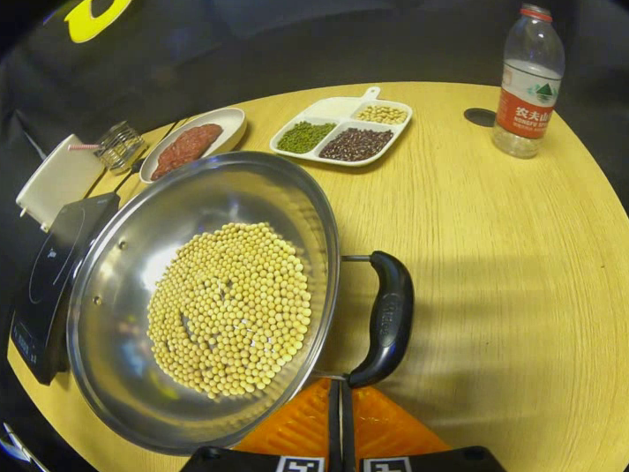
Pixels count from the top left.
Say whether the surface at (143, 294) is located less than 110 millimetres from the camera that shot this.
No
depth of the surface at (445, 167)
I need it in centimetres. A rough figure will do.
27 centimetres
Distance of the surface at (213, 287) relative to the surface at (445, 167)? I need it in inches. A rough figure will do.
11 inches
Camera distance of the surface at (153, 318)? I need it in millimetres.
238 millimetres
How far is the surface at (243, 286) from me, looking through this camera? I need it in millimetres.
231 millimetres
